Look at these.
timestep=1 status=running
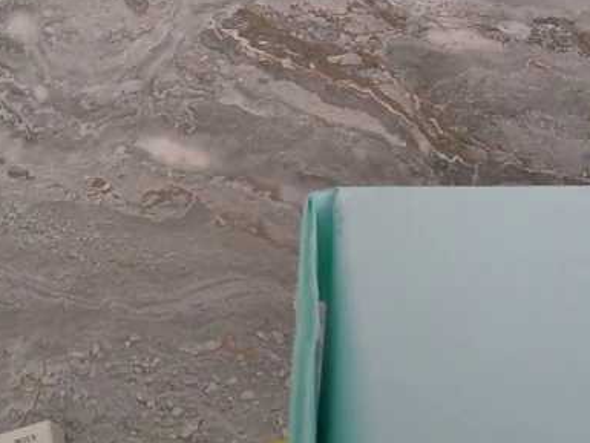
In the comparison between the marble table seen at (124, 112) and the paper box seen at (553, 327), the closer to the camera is the paper box.
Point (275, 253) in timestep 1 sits 24 centimetres from the camera.
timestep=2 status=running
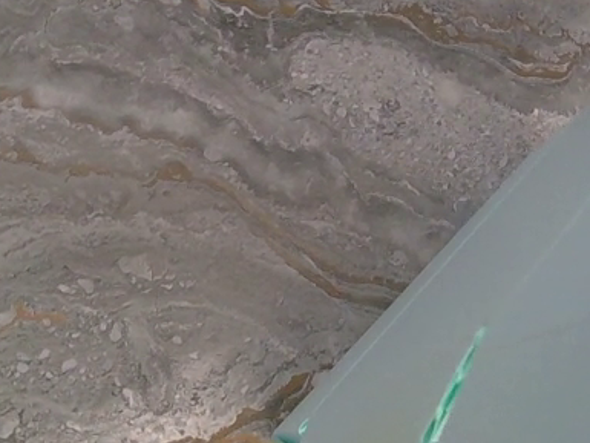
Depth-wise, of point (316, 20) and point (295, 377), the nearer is point (295, 377).
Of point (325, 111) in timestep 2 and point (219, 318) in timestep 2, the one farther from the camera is point (325, 111) in timestep 2.
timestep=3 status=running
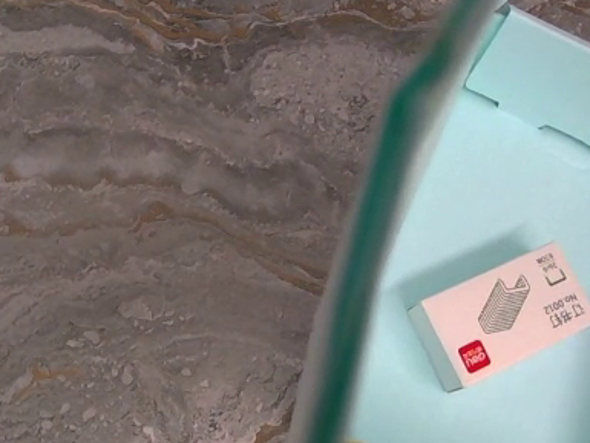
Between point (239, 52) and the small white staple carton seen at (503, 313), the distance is 14 centimetres.
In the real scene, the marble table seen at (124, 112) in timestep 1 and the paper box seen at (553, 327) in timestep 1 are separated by 25 centimetres, point to point.
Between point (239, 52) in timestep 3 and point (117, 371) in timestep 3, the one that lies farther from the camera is point (239, 52) in timestep 3.
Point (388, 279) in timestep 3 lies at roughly 20 centimetres from the camera.
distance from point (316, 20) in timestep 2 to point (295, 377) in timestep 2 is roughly 13 centimetres
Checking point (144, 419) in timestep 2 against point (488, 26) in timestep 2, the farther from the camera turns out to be point (488, 26) in timestep 2.
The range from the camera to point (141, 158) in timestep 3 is 21 centimetres.
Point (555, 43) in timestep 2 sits 26 centimetres from the camera.
